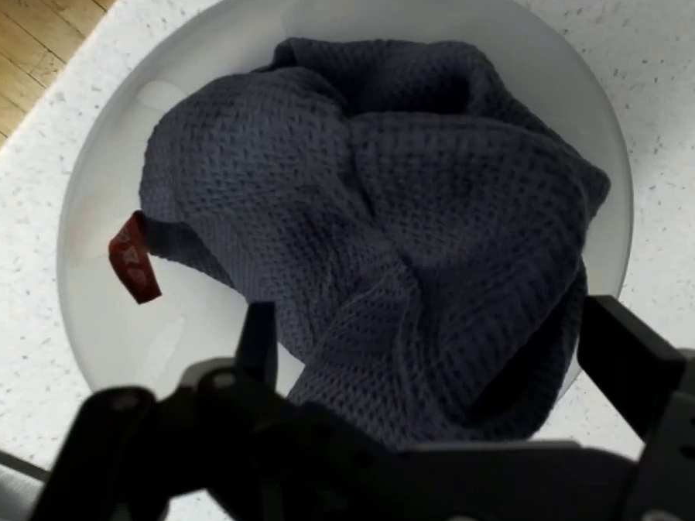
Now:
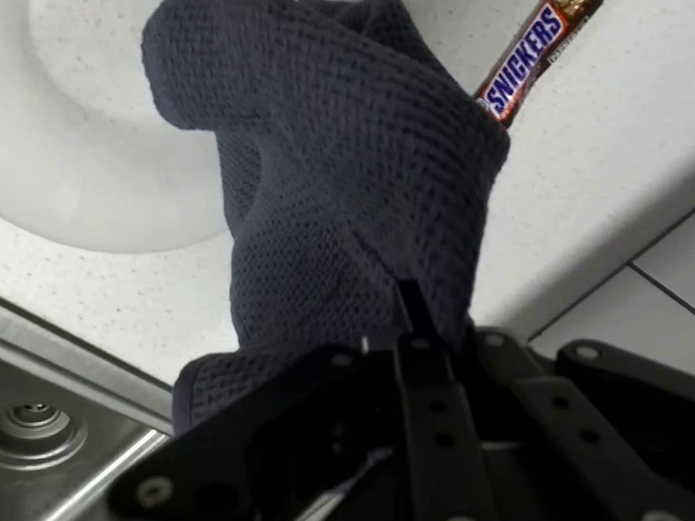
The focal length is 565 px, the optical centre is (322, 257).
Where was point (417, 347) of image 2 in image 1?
on the gripper
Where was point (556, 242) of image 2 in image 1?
out of view
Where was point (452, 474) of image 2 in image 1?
on the gripper
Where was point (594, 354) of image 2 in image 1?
on the gripper
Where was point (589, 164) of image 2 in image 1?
out of view
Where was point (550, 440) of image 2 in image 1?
on the gripper
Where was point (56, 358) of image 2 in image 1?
out of view
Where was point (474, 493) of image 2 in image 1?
on the gripper
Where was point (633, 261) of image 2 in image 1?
out of view
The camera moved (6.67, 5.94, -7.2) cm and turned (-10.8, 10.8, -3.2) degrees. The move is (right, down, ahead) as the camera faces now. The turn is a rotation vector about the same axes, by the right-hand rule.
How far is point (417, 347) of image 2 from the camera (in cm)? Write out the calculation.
Same point in image 1: it moves with the camera, so can't triangulate
Estimated depth ~ 11.9 cm
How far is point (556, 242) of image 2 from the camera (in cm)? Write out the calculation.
Same point in image 1: out of view, so can't triangulate
Estimated depth ~ 55.4 cm
